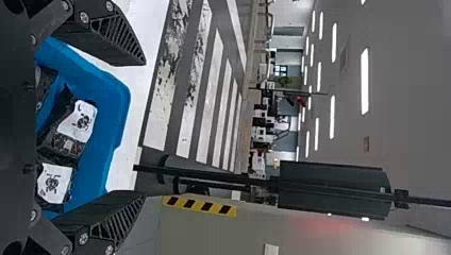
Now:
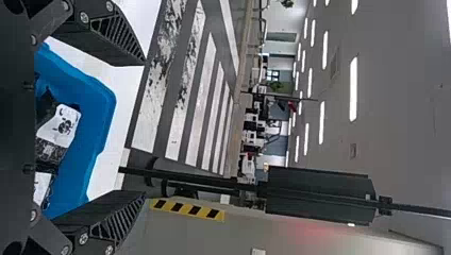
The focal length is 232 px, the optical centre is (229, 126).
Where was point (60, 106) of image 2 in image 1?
[78, 102]
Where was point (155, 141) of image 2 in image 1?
[166, 139]
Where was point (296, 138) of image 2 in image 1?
[306, 133]
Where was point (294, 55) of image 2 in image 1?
[302, 49]
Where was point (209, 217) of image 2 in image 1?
[221, 213]
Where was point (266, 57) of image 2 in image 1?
[273, 53]
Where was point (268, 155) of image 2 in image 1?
[278, 151]
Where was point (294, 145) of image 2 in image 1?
[304, 140]
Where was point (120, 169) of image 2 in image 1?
[134, 167]
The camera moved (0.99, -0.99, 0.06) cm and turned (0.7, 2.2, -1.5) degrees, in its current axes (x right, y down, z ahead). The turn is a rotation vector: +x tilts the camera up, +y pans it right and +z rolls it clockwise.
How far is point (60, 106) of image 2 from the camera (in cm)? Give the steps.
Match in image 1: (78, 102)
Lens distortion: small
With the camera's turn undone = (78, 102) rotated by (-0.7, -2.2, 1.5) degrees = (66, 100)
Shift in x = 66 - 60 = 6 px, too small to triangulate
Estimated depth ≈ 37.3 cm
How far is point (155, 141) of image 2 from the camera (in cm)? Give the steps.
Match in image 1: (166, 139)
Lens distortion: small
With the camera's turn undone = (166, 139) rotated by (-0.7, -2.2, 1.5) degrees = (156, 140)
Shift in x = 156 - 155 = 1 px, too small to triangulate
Estimated depth ≈ 241.3 cm
